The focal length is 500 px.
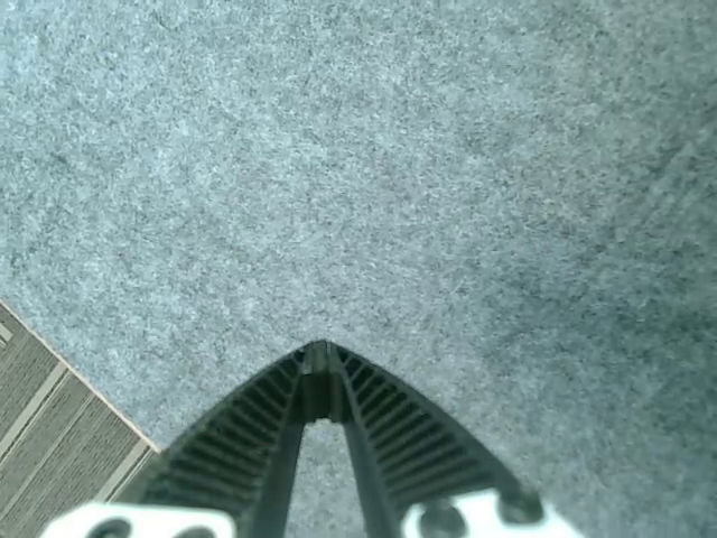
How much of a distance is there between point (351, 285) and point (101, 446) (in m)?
1.017

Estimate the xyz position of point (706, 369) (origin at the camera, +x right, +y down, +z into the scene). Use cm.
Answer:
(13.5, 3.8, 19.6)

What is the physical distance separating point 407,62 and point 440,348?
121 mm

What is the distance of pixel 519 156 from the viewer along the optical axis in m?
0.206

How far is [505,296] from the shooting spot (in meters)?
0.209

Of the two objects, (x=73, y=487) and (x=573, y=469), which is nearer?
(x=573, y=469)

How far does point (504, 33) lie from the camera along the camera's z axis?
20.5cm

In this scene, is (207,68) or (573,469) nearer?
(573,469)

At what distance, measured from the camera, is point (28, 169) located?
0.249m

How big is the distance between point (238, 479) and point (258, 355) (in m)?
0.152

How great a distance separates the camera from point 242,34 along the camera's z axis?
0.226 meters

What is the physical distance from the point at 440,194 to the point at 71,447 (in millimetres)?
1103

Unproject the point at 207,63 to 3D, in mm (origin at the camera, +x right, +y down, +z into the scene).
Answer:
(-67, -94, 230)

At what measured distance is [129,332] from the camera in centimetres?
24.3

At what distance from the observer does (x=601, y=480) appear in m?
0.202

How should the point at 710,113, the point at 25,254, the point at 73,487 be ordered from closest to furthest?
the point at 710,113 < the point at 25,254 < the point at 73,487

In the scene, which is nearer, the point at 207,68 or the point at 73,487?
the point at 207,68

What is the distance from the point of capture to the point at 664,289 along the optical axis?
0.649 ft

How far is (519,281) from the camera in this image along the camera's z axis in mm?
208

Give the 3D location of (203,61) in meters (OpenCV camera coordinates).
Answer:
(-0.069, -0.095, 0.230)

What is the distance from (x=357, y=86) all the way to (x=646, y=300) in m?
0.146

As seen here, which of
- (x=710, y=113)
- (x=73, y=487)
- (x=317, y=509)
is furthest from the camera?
(x=73, y=487)

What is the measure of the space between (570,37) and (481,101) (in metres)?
0.041
